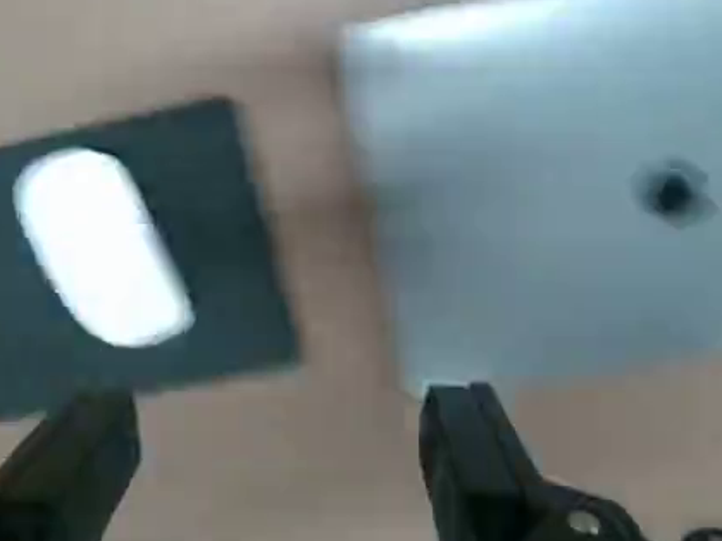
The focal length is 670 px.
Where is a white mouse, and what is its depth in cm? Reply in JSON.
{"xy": [83, 212], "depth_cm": 35.2}
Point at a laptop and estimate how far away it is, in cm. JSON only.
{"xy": [619, 166], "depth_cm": 33.7}
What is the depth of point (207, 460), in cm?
40.8
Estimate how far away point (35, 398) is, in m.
0.398
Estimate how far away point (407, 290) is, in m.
0.363
